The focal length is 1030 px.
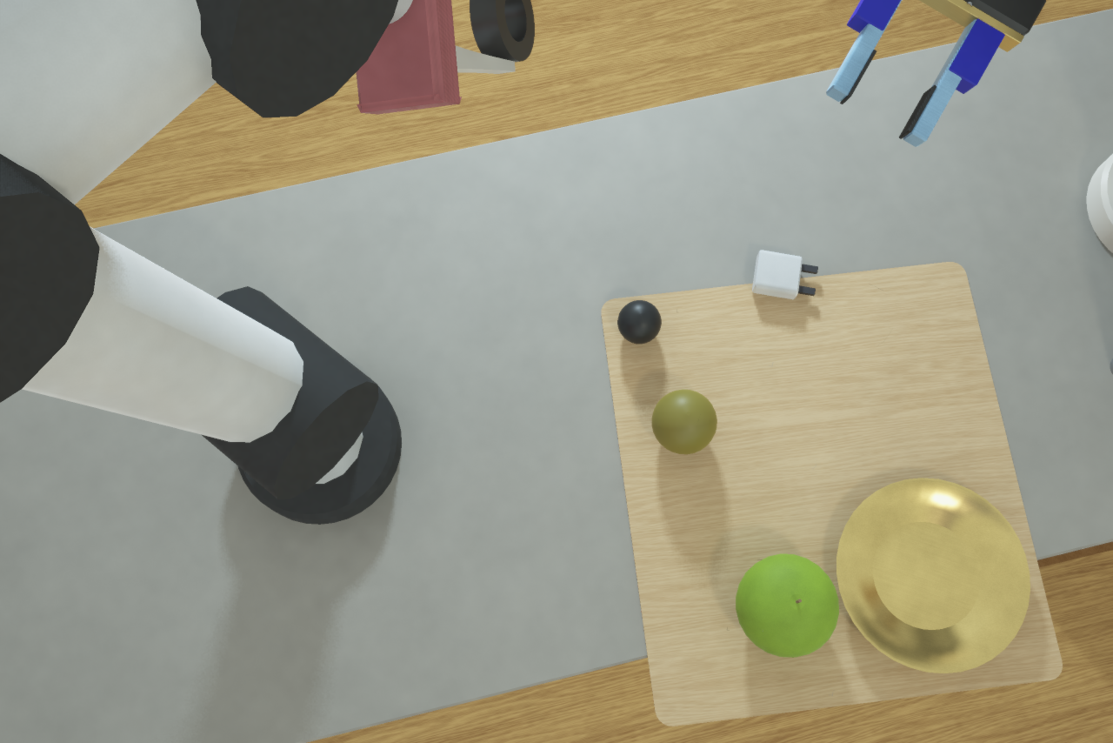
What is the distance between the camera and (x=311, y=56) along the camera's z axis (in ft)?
1.483

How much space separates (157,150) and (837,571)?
5.454ft

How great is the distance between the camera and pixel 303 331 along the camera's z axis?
0.741 metres

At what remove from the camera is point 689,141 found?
3.318 ft

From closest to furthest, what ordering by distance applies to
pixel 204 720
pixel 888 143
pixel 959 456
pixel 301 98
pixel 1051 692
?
1. pixel 301 98
2. pixel 204 720
3. pixel 959 456
4. pixel 888 143
5. pixel 1051 692

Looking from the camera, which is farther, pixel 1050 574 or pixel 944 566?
pixel 1050 574

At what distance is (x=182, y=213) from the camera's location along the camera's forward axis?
992 mm

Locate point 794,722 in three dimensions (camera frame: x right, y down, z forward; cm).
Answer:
(39.6, 58.5, 171.8)

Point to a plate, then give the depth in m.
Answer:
(933, 575), 0.883 m

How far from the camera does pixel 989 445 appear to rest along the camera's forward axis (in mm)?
920

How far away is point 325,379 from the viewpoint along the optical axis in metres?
0.709

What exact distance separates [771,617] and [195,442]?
1.718 ft

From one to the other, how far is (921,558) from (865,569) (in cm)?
5.1

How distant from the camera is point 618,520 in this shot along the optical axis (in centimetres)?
90.5

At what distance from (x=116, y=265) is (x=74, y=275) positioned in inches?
3.28

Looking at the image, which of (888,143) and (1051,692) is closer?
(888,143)

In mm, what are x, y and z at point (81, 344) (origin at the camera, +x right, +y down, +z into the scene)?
(-208, -12, 450)

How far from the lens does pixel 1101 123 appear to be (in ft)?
3.329
